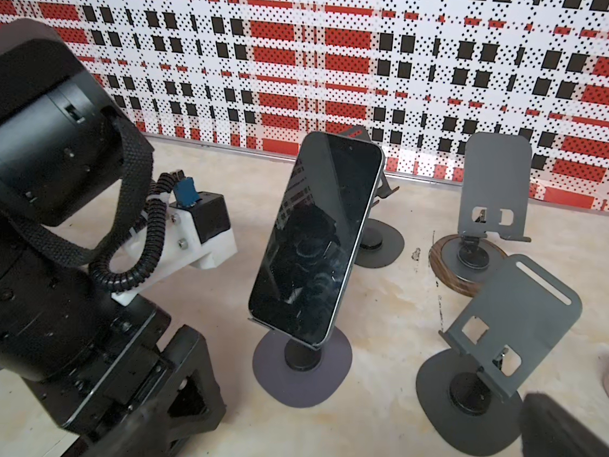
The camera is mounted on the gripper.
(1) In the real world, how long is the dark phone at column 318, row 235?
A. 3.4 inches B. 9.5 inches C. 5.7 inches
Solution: C
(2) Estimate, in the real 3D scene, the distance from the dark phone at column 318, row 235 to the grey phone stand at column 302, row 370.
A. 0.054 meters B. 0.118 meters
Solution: B
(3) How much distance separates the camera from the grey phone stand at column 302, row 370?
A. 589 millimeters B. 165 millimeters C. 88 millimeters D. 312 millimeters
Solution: D
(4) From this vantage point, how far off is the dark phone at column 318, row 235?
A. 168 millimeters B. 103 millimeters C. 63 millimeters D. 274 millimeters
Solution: D
